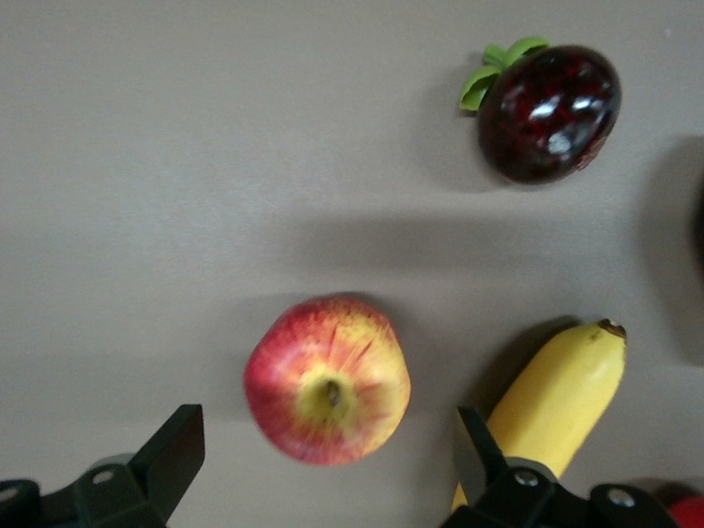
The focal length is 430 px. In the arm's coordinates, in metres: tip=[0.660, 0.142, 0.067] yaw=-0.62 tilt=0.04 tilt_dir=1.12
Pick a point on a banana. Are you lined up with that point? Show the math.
Banana: at (541, 422)
Spot straight below the gripper: (331, 414)
Error right in the image ≈ 0.100 m
Error up in the image ≈ -0.016 m
Image right, in the arm's axes = (cos(yaw), sin(yaw)) = (cos(-0.62), sin(-0.62)) = (0.814, -0.581)
Image up, in the arm's axes = (-sin(yaw), cos(yaw)) = (0.581, 0.814)
Move = error right * image right + error up * image up = 0.100 * (0.814, -0.581) + (-0.016) * (0.581, 0.814) = (0.072, -0.071) m
New position = tip + move = (0.660, 0.142) + (0.072, -0.071) = (0.732, 0.071) m
Length of the move = sqrt(0.072^2 + (-0.071)^2) = 0.101 m
Lined up (within 0.02 m)? 0.101 >= 0.02, so no
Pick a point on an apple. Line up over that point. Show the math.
Apple: at (326, 374)
Spot straight below the gripper: (331, 414)
Error right in the image ≈ -0.001 m
Error up in the image ≈ 0.017 m
Image right, in the arm's axes = (cos(yaw), sin(yaw)) = (cos(-0.62), sin(-0.62)) = (0.814, -0.581)
Image up, in the arm's axes = (-sin(yaw), cos(yaw)) = (0.581, 0.814)
Move = error right * image right + error up * image up = -0.001 * (0.814, -0.581) + 0.017 * (0.581, 0.814) = (0.009, 0.014) m
New position = tip + move = (0.660, 0.142) + (0.009, 0.014) = (0.669, 0.156) m
Length of the move = sqrt(0.009^2 + 0.014^2) = 0.017 m
Lined up already (within 0.02 m)? 0.017 < 0.02, so yes
